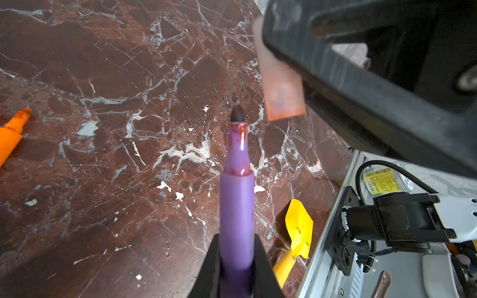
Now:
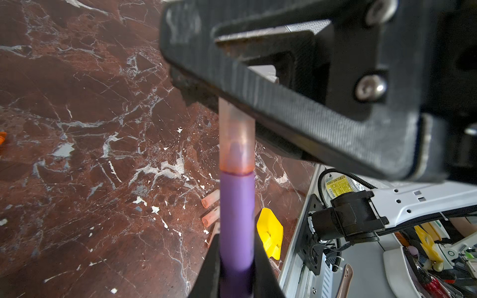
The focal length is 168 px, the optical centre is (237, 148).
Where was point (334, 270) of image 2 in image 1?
[365, 270]
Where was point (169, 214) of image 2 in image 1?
[193, 202]
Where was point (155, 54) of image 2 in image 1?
[181, 18]
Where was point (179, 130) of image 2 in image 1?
[206, 109]
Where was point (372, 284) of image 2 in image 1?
[406, 289]
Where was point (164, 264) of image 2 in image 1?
[188, 254]
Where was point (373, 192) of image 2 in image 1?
[439, 197]
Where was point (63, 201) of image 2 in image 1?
[89, 183]
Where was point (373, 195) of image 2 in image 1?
[437, 201]
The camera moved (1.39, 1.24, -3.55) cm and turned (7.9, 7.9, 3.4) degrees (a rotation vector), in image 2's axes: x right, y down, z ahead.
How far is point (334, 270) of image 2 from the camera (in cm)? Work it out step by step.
Match in image 1: (365, 270)
Lens distortion: small, but non-square pixels can throw off triangulation
Estimated depth ≈ 40.1 cm
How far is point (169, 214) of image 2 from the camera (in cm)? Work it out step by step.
Match in image 1: (193, 202)
Lens distortion: small
Without the rotation = (193, 202) rotated by (-7.9, -7.9, -3.4) degrees = (168, 236)
Shift in y = 236 - 214 = 22 px
Pixels from centre = 236 - 148 = 88 px
Depth = (focal length · move down - pixels from centre · move ahead) / shift = (168 · 1.24 - 88 · (-3.55)) / 22 = (208.32 - (-312.4)) / 22 = 520.72 / 22 = 23.7 cm
